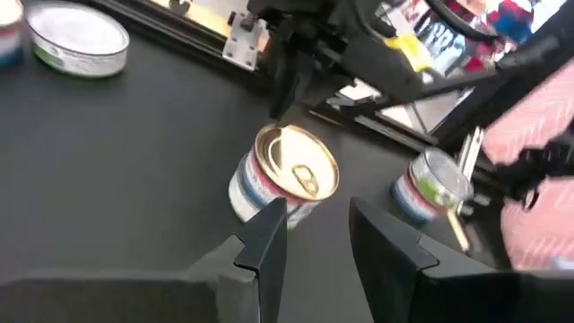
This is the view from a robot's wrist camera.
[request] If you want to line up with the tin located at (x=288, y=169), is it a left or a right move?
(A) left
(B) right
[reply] A
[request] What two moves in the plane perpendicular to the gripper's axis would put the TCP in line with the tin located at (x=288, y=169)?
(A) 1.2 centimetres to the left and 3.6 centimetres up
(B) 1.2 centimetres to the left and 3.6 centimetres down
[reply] B
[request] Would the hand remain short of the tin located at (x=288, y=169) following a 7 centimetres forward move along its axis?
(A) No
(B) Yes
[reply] B
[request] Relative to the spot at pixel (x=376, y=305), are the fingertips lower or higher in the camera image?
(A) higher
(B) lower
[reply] A
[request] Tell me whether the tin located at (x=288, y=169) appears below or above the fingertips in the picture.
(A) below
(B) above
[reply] B
